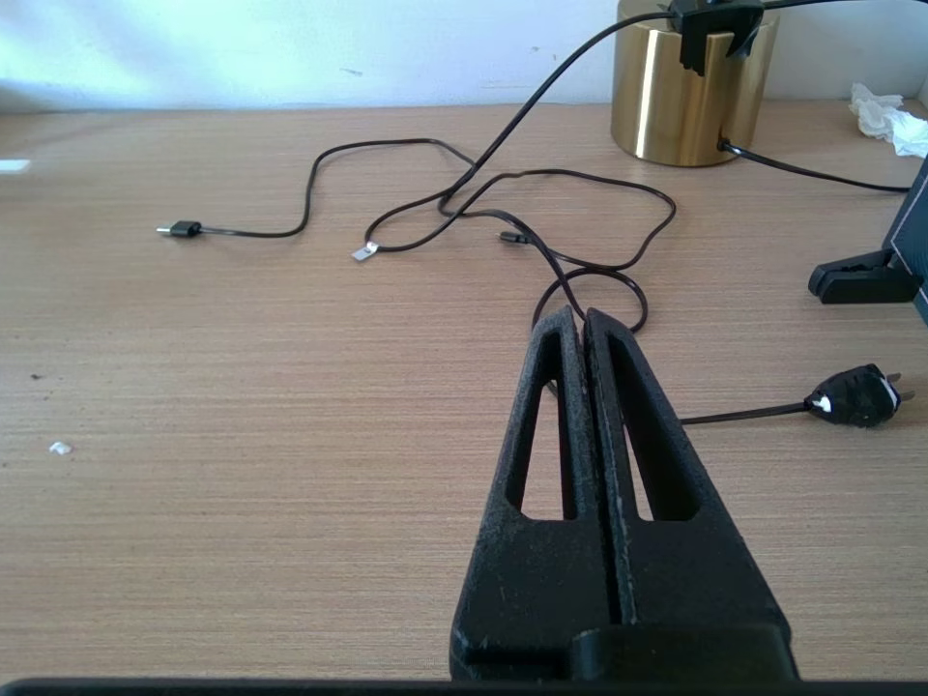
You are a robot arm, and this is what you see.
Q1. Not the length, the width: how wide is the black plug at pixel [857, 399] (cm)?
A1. 3.0

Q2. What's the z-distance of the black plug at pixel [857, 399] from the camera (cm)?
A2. 32.2

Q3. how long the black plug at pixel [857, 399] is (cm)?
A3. 4.5

